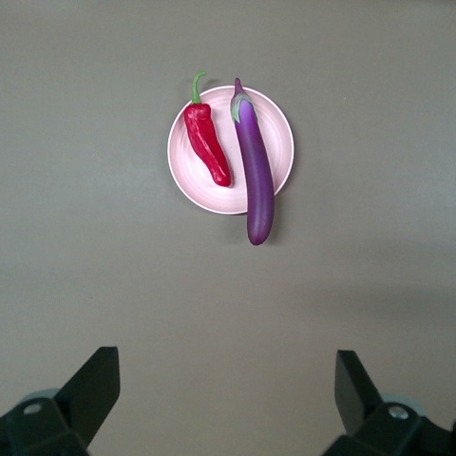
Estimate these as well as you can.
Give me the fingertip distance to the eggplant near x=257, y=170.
40.1 cm.
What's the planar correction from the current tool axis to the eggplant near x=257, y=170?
Right by 2.0 cm / up by 11.8 cm.
